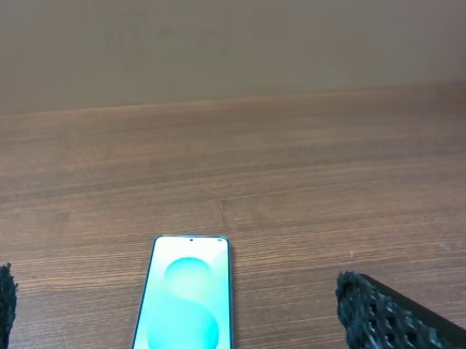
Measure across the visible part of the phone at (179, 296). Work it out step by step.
Real span ≈ 7.0 cm
Endpoints: (143, 296), (231, 296)
Span in pixels = 231 - 143 = 88 px
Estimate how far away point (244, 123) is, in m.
0.531
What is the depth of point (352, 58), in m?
0.601
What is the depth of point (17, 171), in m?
0.437
